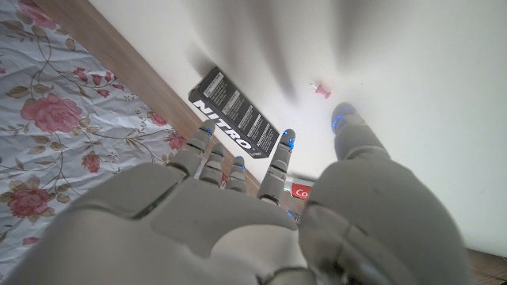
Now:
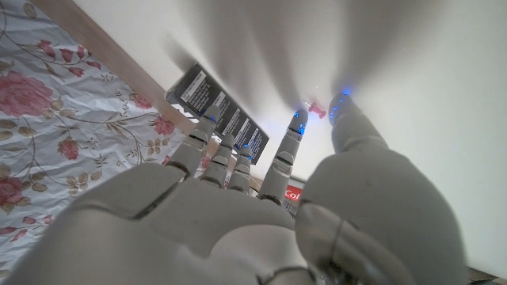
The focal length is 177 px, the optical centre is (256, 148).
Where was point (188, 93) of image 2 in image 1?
[209, 89]
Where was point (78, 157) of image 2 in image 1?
[99, 170]
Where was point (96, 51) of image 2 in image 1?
[122, 74]
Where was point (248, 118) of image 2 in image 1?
[260, 114]
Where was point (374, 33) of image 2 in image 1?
[363, 10]
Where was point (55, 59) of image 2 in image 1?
[86, 83]
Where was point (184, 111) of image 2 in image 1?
[205, 106]
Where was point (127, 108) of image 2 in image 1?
[145, 125]
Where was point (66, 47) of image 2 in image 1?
[97, 73]
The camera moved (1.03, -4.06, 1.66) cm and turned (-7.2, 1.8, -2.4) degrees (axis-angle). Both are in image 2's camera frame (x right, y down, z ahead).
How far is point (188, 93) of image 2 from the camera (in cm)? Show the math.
Match in image 1: (209, 89)
Lens distortion: small
Corrected for the turn = (209, 89) rotated by (7.2, -1.8, 2.4) degrees = (203, 60)
Shift in y = 60 - 93 = -33 px
Pixels from centre = 60 - 148 = -88 px
Depth = (focal length × move down - pixels from centre × move ahead) / shift = (177 × (-4.06) - (-88) × 1.66) / (-33) = (-718.62 - (-146.08)) / (-33) = -572.54 / (-33) = 17.3 cm
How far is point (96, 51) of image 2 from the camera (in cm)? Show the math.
Match in image 1: (122, 74)
Lens distortion: small, but non-square pixels can throw off triangulation
Depth by eye ≈ 37.2 cm
